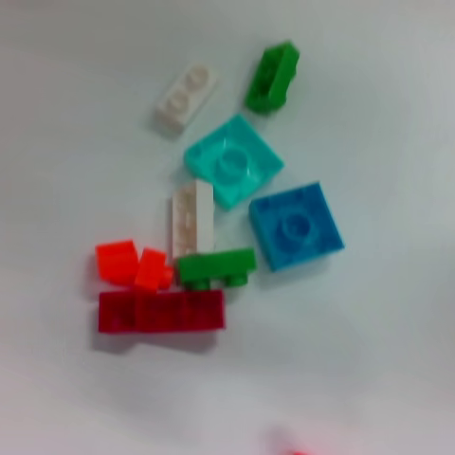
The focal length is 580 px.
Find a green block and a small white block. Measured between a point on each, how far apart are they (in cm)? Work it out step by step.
Green block: pixel (276, 71), depth ≈ 26.1 cm
Small white block: pixel (190, 92), depth ≈ 25.3 cm
Offset across the image ≈ 4.0 cm
Depth offset = 26.1 - 25.3 = 0.8 cm
Total distance = √(offset across the image² + depth offset²) = √(4.0² + 0.8²) = 4.1 cm
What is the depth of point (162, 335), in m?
0.228
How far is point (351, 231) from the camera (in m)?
0.253
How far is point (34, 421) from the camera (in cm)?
21.3
